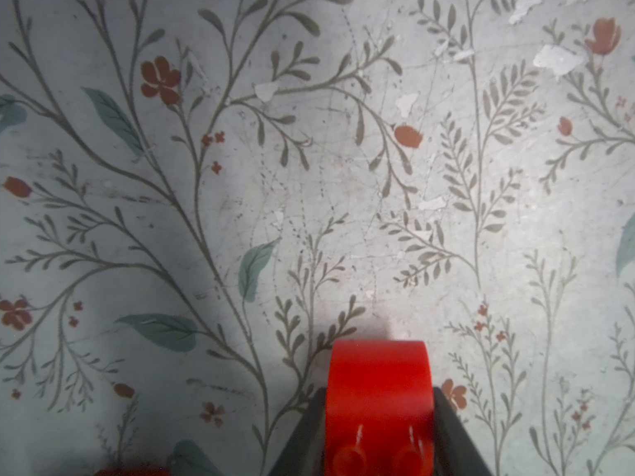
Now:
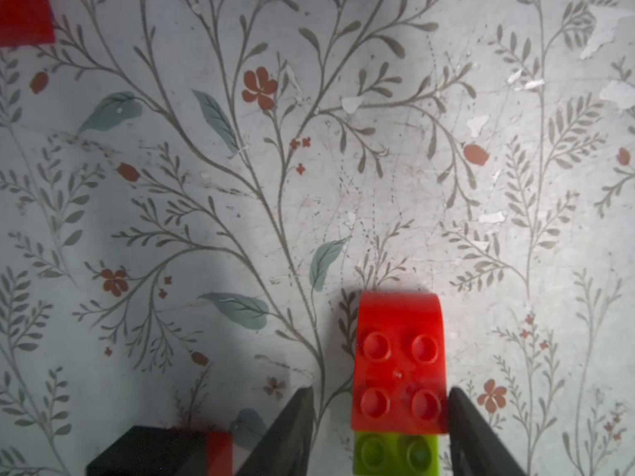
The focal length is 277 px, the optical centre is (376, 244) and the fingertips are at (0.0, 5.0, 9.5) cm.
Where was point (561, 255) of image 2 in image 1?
[510, 238]
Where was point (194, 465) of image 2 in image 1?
out of view
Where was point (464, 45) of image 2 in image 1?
[384, 18]
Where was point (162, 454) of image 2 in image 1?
out of view
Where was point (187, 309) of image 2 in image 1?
[104, 336]
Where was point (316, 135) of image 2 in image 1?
[230, 129]
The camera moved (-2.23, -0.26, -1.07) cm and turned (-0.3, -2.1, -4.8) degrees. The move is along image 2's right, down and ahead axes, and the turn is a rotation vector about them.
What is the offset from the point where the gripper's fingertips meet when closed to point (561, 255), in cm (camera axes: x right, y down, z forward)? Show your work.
In image 1: (510, 238)
Lens distortion: small
Corrected for the turn = (510, 238) rotated by (0.3, 2.1, 4.8) degrees = (523, 248)
Parallax in x = 523 - 561 = -38 px
Pixels from centre = 523 - 376 = 147 px
Depth = (focal length * move right - pixels from centre * move ahead) / parallax = (277 * (-2.23) - 147 * (-1.07)) / (-38) = (-617.71 - (-157.29)) / (-38) = -460.42 / (-38) = 12.1 cm
Right of the camera = (x - centre x) * depth / focal length = (561 - 376) * 12.1 / 277 = 8.1 cm
Down from the camera = (y - centre y) * depth / focal length = (255 - 244) * 12.1 / 277 = 0.5 cm
Offset = (right, down, depth) - fingertips = (8.1, 0.5, 12.1) - (0.0, 5.0, 9.5) = (8.1, -4.5, 2.6) cm
Would closing now pinch that exact spot? no
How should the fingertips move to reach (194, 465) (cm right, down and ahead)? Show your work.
In image 1: out of view, so can't triangulate
Depth by eye ~ 10.6 cm
Right of the camera ~ -7.0 cm
Down from the camera ~ 8.0 cm
Offset = (right, down, depth) - fingertips = (-7.0, 8.0, 10.6) - (0.0, 5.0, 9.5) = (-7.0, 3.0, 1.1) cm
Would closing now pinch that exact spot? no
